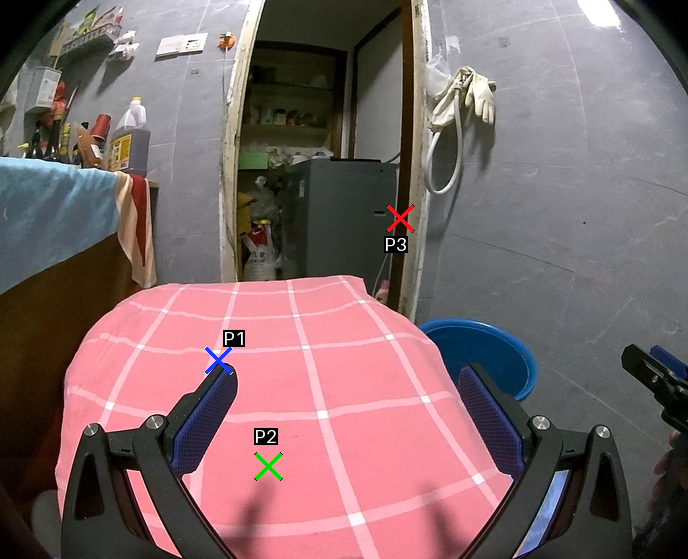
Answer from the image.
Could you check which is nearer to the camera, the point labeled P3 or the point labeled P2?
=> point labeled P2
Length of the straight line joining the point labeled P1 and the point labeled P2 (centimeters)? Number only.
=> 14
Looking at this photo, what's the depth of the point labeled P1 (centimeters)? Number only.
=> 26
